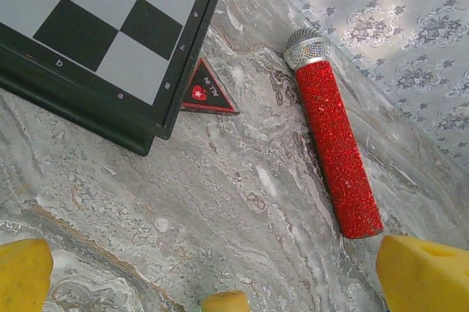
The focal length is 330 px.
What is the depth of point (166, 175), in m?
0.25
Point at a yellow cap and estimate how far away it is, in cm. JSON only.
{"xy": [226, 311], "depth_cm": 19.7}
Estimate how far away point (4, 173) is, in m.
0.19
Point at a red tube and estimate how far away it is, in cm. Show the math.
Position in the image: (336, 146)
Edge pixels: (300, 29), (362, 238)
Size in pixels = √((362 − 300)² + (238 − 29)²) = 218 px
Physical size ≈ 22.5 cm
Distance from the camera = focal length × physical size ÷ size in pixels = 330 × 22.5 ÷ 218 = 34.1 cm
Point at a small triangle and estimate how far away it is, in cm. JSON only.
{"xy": [208, 90], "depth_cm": 29.5}
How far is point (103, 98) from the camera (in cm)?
20.0
